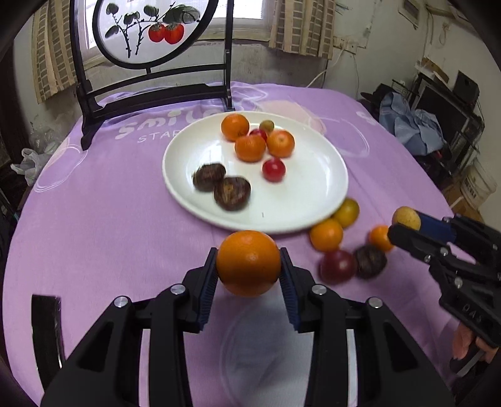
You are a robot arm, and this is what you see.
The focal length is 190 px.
Prompt: If objects in the photo were listed from top to bottom, which of the dark red plum or the cherry tomato at x=274, y=169 would come later?
Response: the dark red plum

Prompt: On a mirror-reversed display of this view, which side of the cherry tomato at x=274, y=169 would the wrinkled brown fruit at x=370, y=261 show up on, left or right?
Response: left

Prompt: If you stood in front of the camera facing into its lens, which hand would be on the side of the wrinkled brown fruit at x=370, y=261: right or left?
Response: left

